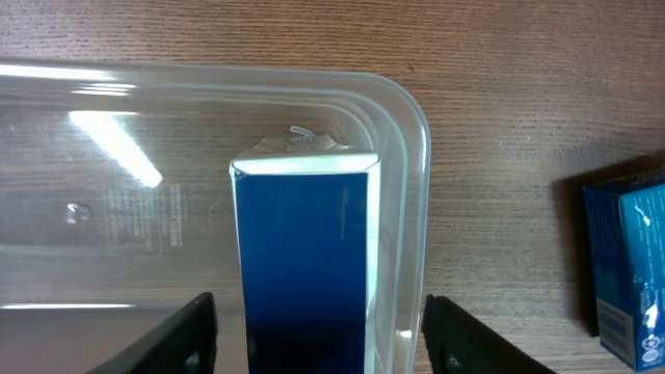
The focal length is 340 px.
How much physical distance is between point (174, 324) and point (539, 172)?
206 millimetres

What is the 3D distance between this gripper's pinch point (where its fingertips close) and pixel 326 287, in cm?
2.0

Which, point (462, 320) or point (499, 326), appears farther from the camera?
point (499, 326)

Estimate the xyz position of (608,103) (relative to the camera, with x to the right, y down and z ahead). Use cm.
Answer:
(16.1, -4.8, 19.3)

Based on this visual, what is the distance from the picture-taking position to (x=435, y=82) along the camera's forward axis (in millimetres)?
184

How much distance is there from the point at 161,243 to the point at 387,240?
5.14 inches

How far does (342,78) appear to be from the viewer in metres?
0.181

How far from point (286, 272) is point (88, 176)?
0.528 feet

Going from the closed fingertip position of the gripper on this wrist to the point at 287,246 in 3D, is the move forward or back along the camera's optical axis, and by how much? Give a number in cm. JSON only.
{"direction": "back", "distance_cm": 1.9}

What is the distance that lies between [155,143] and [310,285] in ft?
0.467

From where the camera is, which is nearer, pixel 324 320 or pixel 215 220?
pixel 324 320

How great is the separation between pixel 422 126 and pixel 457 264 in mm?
87

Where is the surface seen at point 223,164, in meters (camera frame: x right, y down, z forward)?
(-0.057, -0.011, 0.183)

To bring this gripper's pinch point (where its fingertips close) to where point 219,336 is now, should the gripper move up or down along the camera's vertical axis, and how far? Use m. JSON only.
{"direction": "down", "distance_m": 0.057}

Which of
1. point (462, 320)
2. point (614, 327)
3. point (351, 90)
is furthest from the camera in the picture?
point (614, 327)

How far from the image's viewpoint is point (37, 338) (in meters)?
0.198

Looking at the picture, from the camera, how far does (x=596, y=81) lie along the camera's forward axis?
19.0cm

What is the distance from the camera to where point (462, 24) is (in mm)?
180

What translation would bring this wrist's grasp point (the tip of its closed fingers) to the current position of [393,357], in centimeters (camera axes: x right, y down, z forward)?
(4.1, 7.6, 12.1)

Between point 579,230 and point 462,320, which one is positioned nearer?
point 462,320

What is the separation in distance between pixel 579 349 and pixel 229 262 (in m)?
0.236

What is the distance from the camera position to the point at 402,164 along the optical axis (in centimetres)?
19.3

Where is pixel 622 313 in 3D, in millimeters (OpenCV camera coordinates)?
(172, 75, 196)

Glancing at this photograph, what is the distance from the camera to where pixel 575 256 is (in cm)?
21.0

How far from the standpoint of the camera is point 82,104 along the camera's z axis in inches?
6.86

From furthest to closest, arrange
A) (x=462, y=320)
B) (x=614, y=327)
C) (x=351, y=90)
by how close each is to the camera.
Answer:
1. (x=614, y=327)
2. (x=351, y=90)
3. (x=462, y=320)

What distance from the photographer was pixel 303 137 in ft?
0.588
